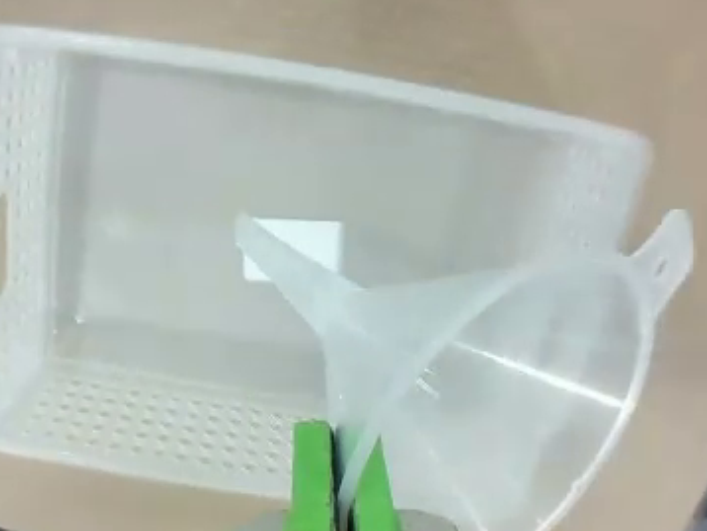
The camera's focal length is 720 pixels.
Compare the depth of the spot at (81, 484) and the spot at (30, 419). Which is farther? the spot at (81, 484)
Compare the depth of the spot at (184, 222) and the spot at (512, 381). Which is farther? the spot at (184, 222)
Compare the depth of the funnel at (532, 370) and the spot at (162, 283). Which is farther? the spot at (162, 283)
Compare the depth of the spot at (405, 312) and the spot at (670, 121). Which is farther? the spot at (670, 121)
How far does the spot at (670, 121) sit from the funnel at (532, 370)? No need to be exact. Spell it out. twenty-four centimetres
